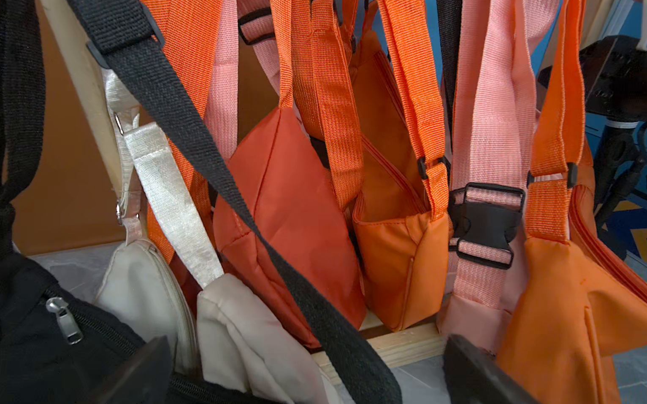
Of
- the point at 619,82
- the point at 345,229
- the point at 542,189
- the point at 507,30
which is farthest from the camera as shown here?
the point at 619,82

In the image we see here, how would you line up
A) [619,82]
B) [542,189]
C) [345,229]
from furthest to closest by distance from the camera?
[619,82] → [345,229] → [542,189]

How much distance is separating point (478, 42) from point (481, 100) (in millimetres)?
38

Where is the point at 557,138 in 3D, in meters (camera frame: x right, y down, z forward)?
(0.165, -0.043, 0.208)

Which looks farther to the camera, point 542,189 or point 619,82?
point 619,82

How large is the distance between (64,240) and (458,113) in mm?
688

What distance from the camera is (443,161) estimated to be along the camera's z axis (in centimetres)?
22.8

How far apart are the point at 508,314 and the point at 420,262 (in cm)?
9.4

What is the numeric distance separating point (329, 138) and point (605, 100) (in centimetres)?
30.3

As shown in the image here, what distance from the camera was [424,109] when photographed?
19.6 centimetres

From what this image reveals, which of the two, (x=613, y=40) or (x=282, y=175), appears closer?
(x=282, y=175)

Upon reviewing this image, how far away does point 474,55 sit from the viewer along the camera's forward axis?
0.211 metres

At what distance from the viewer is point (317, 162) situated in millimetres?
256

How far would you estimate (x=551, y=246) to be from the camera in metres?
0.223

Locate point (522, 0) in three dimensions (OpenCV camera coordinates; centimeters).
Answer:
(13.3, -12.6, 19.2)

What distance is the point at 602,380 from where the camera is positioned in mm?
214

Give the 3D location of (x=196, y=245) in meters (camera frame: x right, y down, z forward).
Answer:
(-0.099, 0.031, 0.216)

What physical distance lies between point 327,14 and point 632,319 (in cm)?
30.2

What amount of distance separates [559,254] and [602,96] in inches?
8.18

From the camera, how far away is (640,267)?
0.546m

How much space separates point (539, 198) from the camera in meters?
0.225

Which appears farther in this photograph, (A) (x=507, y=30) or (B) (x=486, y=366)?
(A) (x=507, y=30)

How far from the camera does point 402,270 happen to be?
0.257m
